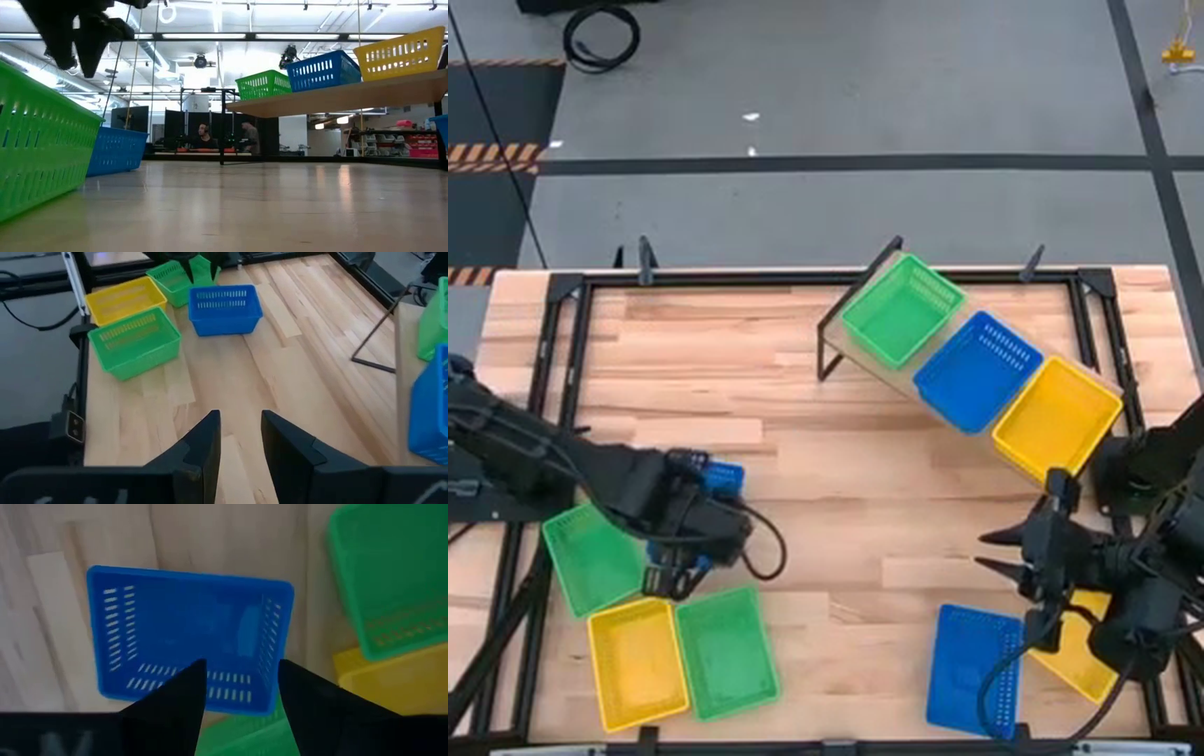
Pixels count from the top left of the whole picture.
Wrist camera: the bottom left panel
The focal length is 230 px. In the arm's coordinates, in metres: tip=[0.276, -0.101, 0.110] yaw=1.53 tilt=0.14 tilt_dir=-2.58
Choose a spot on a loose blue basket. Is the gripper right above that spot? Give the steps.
Loose blue basket: pixel (185, 630)
Spot straight below the gripper: (245, 624)
Gap right in the picture ≈ -0.059 m
Gap up in the picture ≈ -0.006 m
Picture right, in the arm's axes = (cos(yaw), sin(yaw)) = (cos(1.53), sin(1.53)) = (0.041, 0.999)
Picture up, in the arm's axes = (-sin(yaw), cos(yaw)) = (-0.999, 0.041)
Move = gap right × picture right + gap up × picture up = -0.059 × (0.041, 0.999) + (-0.006) × (-0.999, 0.041) = (0.004, -0.059) m
New position = tip + move = (0.276, -0.101) + (0.004, -0.059) = (0.280, -0.160) m
Distance to move = √(0.004² + (-0.059)²) = 0.059 m
Lined up (within 0.02 m)? 0.059 ≥ 0.02, so no
